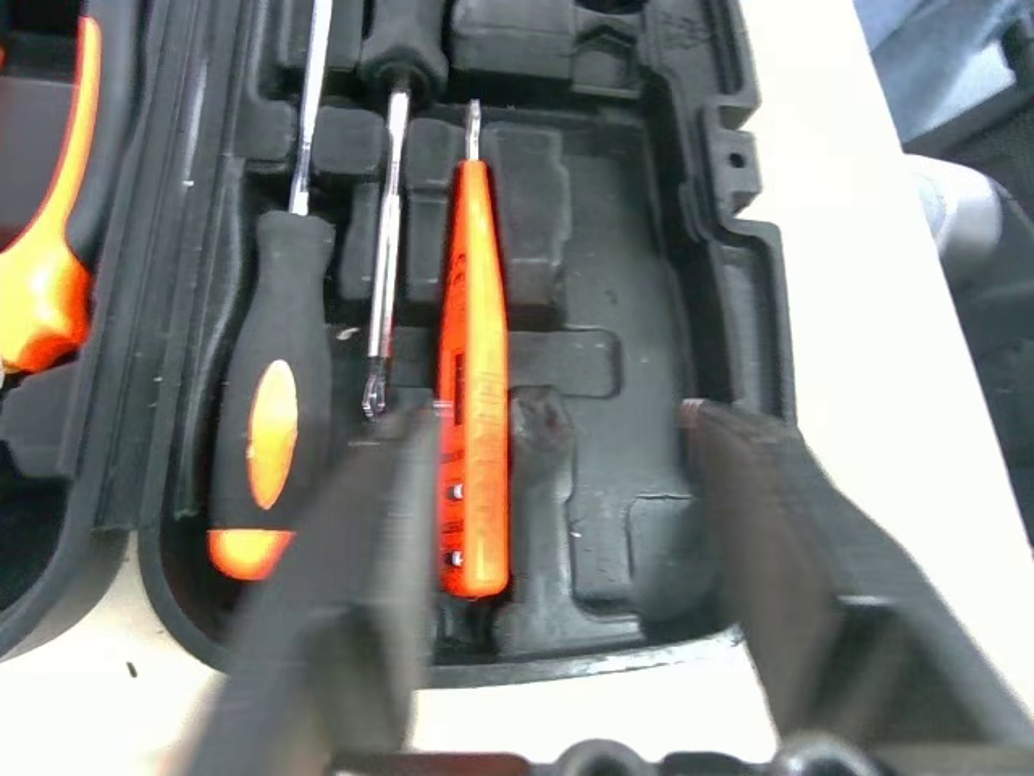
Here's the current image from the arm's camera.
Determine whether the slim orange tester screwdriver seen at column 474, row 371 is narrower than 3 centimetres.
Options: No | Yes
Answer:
Yes
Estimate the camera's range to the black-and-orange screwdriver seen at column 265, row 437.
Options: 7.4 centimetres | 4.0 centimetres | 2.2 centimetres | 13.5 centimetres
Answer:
13.5 centimetres
